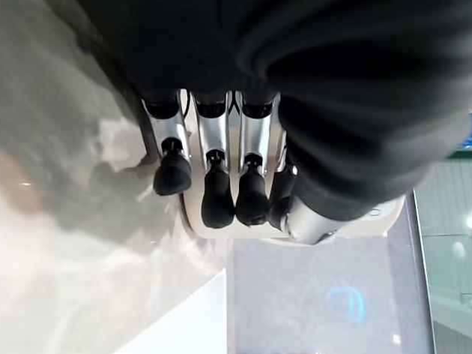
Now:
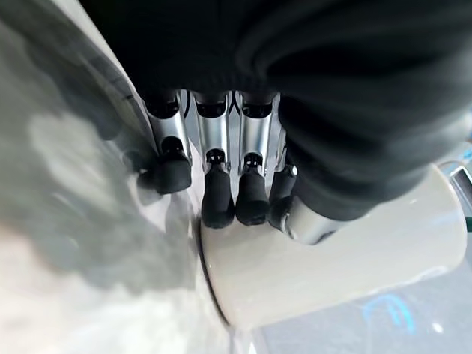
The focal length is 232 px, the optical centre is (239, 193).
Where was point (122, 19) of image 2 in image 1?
on the gripper
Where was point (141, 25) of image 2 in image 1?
on the gripper
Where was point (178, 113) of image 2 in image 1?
on the gripper
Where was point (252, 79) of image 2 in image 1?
on the gripper
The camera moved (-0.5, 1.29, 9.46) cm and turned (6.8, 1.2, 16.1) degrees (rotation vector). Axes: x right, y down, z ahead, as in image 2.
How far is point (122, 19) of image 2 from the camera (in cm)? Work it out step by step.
Match in image 1: it moves with the camera, so can't triangulate
Depth ≈ 6.0 cm
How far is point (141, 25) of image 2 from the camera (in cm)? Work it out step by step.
Match in image 1: it moves with the camera, so can't triangulate
Depth ≈ 6.0 cm
